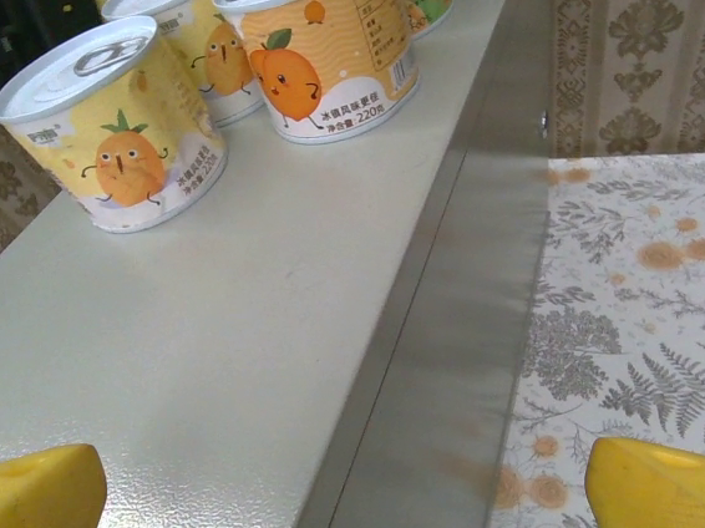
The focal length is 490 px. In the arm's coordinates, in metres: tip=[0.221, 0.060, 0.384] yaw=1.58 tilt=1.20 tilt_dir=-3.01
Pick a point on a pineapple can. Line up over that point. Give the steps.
Pineapple can: pixel (207, 45)
Going straight down, the gripper lands at: (377, 503)
Offset right in the picture ≈ -0.059 m
Offset up in the picture ≈ 0.199 m
Picture right, in the arm's axes = (cos(yaw), sin(yaw)) = (cos(1.58), sin(1.58)) = (-0.009, 1.000)
Picture up, in the arm's axes = (-sin(yaw), cos(yaw)) = (-1.000, -0.009)
Move = offset right * picture right + offset up * picture up = -0.059 * (-0.009, 1.000) + 0.199 * (-1.000, -0.009) = (-0.198, -0.061) m
New position = tip + move = (0.221, 0.060) + (-0.198, -0.061) = (0.023, -0.001) m
Length of the move = sqrt((-0.198)^2 + (-0.061)^2) = 0.207 m
Lined up before the move (within 0.02 m)? 0.207 >= 0.02, so no
